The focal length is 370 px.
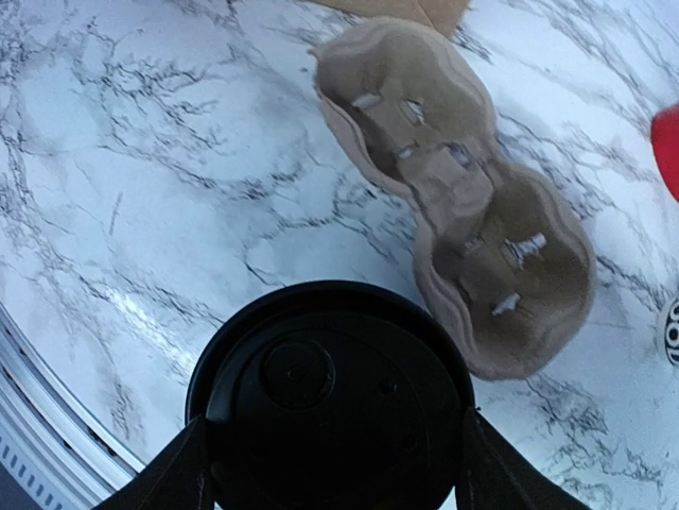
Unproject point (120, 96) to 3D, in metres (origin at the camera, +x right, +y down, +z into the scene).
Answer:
(-0.155, -0.115, 0.223)

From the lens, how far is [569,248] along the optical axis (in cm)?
17.7

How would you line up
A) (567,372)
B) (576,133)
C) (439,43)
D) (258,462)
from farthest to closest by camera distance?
(576,133) > (567,372) > (439,43) > (258,462)

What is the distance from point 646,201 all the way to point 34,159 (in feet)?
1.67

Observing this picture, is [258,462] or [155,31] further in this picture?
[155,31]

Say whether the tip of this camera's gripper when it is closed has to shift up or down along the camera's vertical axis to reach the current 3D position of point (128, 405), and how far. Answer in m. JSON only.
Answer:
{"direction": "down", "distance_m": 0.048}

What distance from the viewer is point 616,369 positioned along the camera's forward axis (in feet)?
0.71

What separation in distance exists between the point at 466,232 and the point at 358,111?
102mm

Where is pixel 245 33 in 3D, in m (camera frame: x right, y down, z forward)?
(-0.063, -0.160, 0.232)

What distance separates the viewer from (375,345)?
0.299ft

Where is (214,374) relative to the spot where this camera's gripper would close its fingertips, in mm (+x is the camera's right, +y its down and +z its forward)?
(-33, -18, 1)

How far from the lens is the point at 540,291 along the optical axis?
0.648ft

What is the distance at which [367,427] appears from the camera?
0.09m

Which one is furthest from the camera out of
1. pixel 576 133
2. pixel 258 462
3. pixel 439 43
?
pixel 576 133

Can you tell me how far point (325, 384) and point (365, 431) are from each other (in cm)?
1.7

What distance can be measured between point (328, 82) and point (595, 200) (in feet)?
0.71

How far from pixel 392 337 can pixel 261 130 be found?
176 mm

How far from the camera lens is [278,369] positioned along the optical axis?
90 millimetres

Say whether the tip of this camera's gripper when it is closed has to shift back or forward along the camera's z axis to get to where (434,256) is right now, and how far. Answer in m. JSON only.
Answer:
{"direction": "forward", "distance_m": 0.092}

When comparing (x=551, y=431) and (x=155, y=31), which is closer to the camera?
(x=551, y=431)

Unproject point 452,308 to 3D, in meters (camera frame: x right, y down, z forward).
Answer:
(0.061, 0.028, 0.174)

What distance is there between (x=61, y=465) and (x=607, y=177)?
48.3 centimetres

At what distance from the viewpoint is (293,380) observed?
8.9cm

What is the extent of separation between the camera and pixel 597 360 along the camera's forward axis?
217mm

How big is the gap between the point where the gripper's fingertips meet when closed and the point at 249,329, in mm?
39

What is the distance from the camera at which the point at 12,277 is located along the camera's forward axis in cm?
20.5

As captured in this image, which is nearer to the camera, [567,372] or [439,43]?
[439,43]
